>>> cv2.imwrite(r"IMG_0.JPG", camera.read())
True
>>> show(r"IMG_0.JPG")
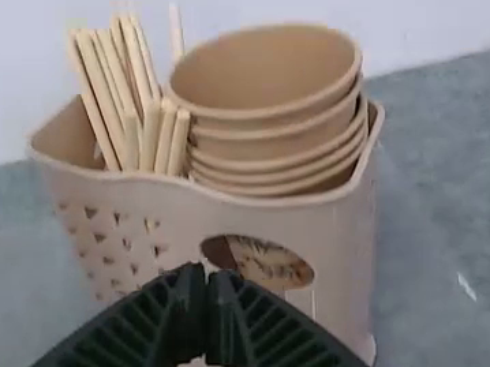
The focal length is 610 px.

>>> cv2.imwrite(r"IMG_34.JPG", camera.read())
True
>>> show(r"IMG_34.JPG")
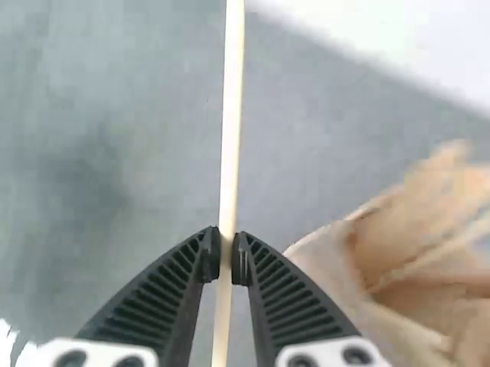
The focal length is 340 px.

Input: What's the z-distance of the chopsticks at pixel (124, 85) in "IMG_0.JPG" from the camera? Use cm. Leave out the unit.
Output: 28.2
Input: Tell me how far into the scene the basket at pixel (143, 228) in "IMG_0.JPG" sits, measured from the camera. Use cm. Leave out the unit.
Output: 26.8
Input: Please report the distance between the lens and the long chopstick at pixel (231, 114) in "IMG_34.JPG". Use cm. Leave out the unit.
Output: 11.8
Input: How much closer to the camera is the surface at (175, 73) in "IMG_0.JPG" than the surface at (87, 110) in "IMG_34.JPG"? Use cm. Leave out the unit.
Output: 11.2
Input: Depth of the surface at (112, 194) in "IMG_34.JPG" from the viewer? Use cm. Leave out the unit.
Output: 33.2
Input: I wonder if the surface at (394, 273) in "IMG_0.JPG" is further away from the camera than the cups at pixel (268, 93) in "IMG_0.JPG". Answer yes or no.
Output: Yes.
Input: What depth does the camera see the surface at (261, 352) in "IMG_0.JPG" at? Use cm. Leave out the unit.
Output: 10.5
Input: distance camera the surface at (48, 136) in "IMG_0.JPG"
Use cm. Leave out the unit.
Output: 27.3
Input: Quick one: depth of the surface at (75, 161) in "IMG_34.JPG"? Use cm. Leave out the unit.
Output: 33.5
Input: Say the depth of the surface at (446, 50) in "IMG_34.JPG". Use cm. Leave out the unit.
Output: 36.0
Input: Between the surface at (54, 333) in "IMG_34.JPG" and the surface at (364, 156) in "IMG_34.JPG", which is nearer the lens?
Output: surface at (54, 333) in "IMG_34.JPG"
